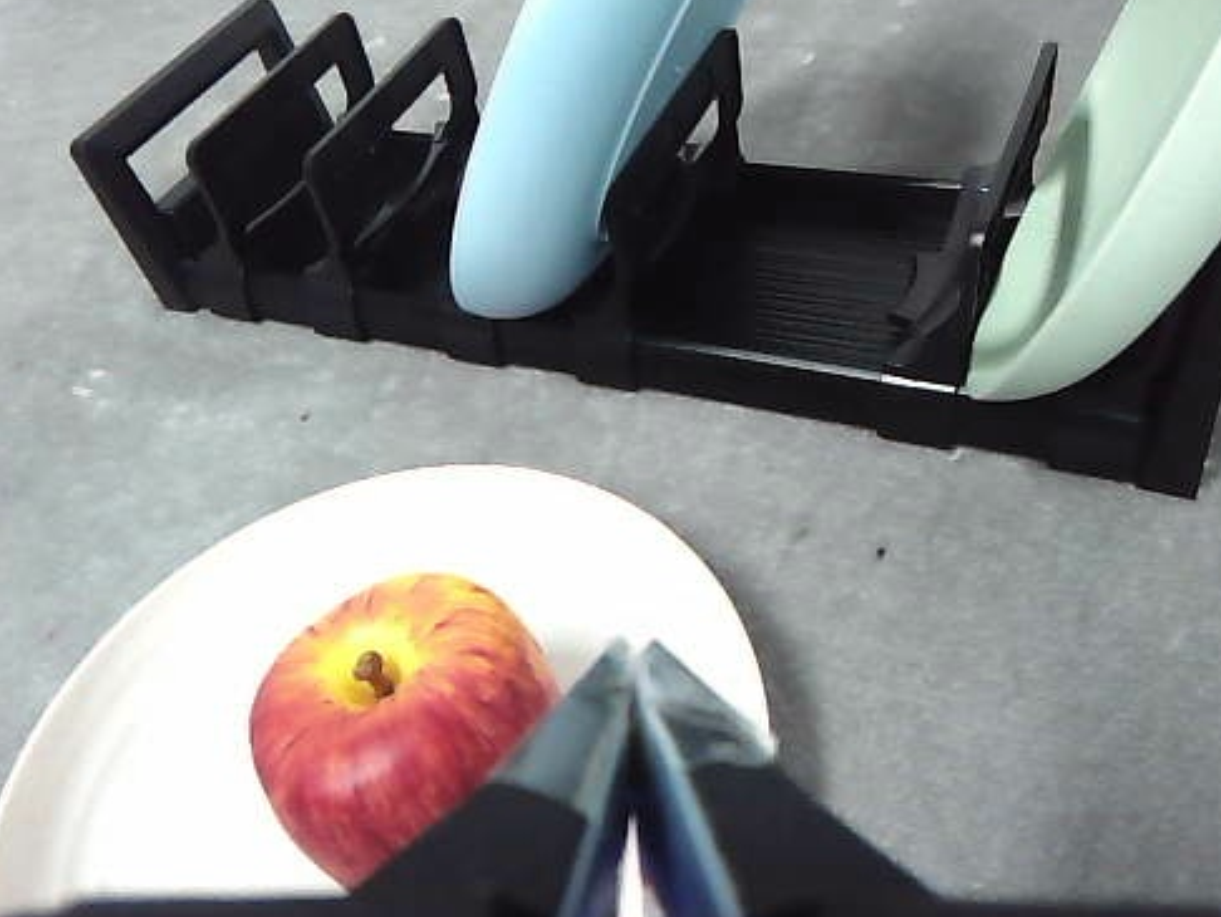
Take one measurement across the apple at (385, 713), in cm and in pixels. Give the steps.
True size: about 6.4 cm
Opposite edges: (272, 805), (511, 613)
Size in pixels = sqrt((511 - 272)^2 + (805 - 613)^2) = 307 px
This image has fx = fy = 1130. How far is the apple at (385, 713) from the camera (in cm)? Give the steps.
Distance = focal length * true size / size in pixels = 1130 * 6.4 / 307 = 23.6 cm
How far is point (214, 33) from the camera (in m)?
0.464
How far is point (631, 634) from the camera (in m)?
0.315
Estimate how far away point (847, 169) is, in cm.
45.5
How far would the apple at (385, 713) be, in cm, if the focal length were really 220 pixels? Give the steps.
Distance = focal length * true size / size in pixels = 220 * 6.4 / 307 = 4.6 cm
